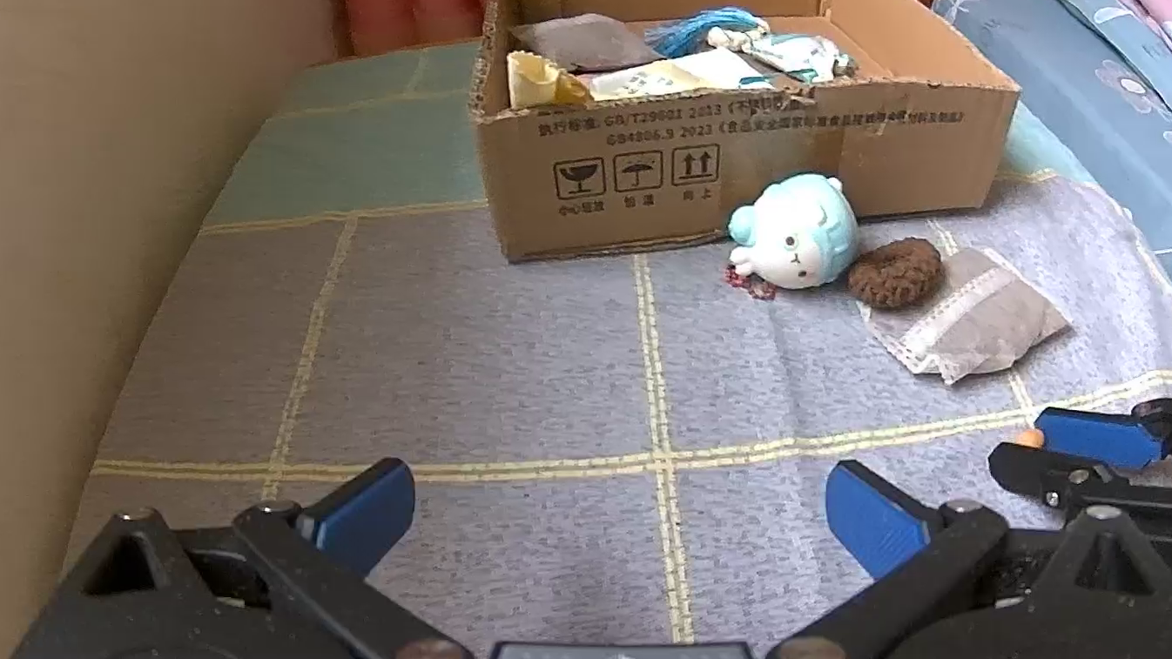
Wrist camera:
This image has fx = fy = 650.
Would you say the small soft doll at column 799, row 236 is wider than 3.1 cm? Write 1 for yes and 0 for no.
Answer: 1
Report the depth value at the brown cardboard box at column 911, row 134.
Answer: Estimated at 26.3 cm.
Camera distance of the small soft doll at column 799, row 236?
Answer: About 24.5 cm.
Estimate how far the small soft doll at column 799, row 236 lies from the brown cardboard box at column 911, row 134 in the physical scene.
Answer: About 8.1 cm.
